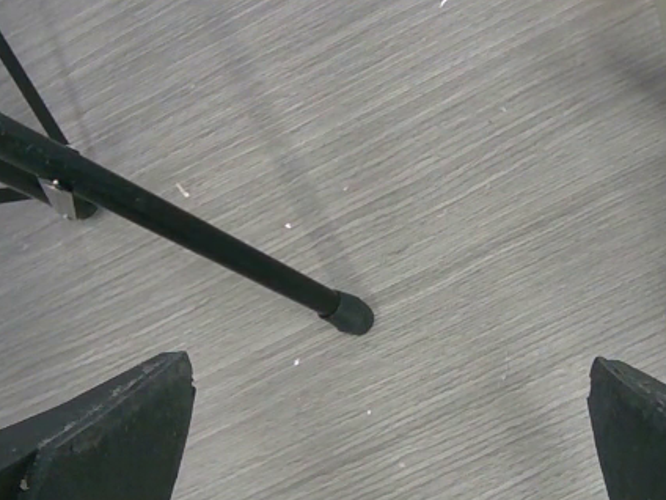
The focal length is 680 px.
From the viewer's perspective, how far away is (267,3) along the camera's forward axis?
0.408 metres

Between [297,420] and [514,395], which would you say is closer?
[514,395]

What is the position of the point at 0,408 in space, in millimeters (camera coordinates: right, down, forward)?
(-182, 88, 389)

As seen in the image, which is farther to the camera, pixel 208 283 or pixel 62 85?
pixel 62 85

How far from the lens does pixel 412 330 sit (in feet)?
1.103

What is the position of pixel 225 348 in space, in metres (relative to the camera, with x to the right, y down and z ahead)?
(-0.055, 0.052, 0.361)

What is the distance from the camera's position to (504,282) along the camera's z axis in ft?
1.081

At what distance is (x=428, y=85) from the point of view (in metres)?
0.368

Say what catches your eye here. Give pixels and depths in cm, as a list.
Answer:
- black stand leg [128, 203]: 25.1 cm

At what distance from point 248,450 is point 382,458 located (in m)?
0.069

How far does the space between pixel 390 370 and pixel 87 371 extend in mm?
168

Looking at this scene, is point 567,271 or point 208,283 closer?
point 567,271

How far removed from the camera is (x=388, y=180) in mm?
360

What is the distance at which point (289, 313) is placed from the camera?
356mm

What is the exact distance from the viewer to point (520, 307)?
0.324 meters

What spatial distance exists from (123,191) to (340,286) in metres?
0.135

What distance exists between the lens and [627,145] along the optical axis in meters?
0.330

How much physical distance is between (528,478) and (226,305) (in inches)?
6.97
